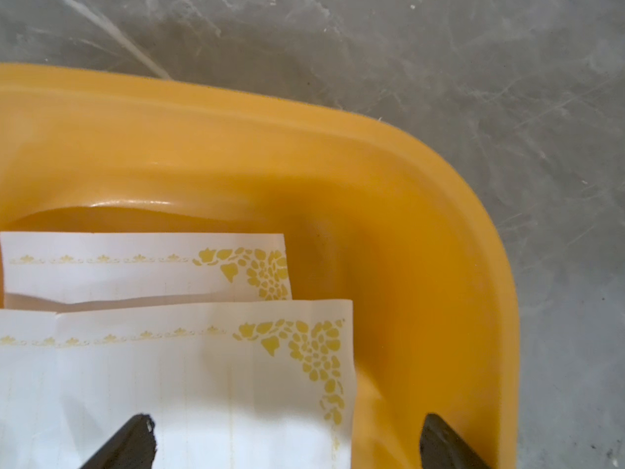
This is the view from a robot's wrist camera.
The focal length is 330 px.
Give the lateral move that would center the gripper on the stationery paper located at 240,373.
0.6 in left
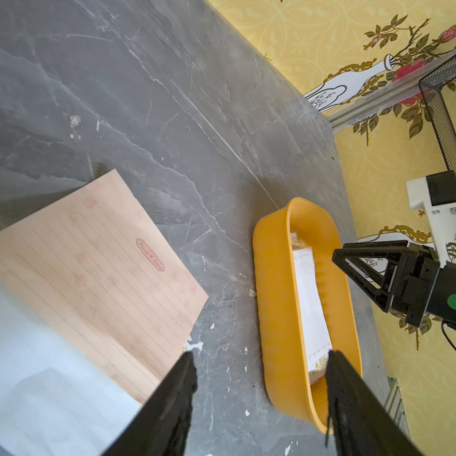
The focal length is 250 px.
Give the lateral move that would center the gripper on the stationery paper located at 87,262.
4.6 in left
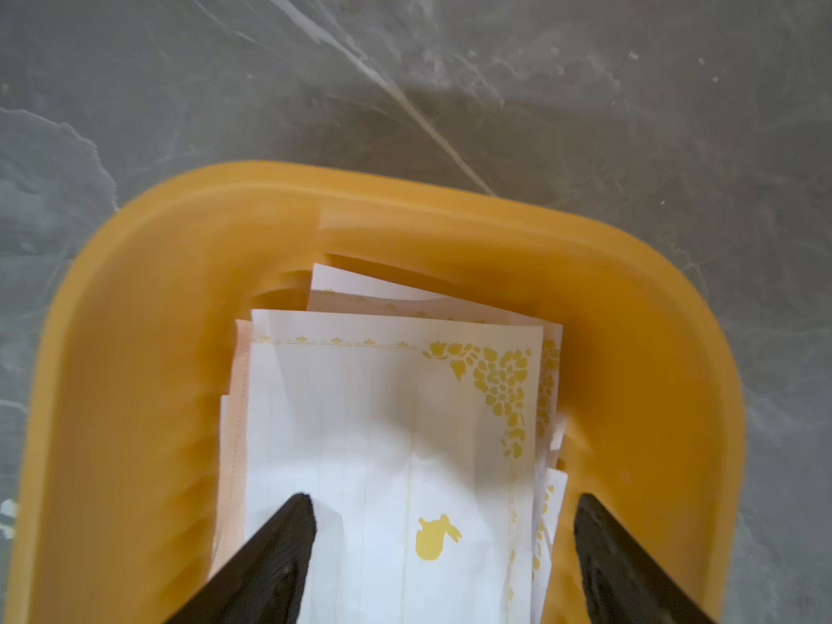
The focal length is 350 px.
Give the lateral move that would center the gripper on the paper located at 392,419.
0.6 in left
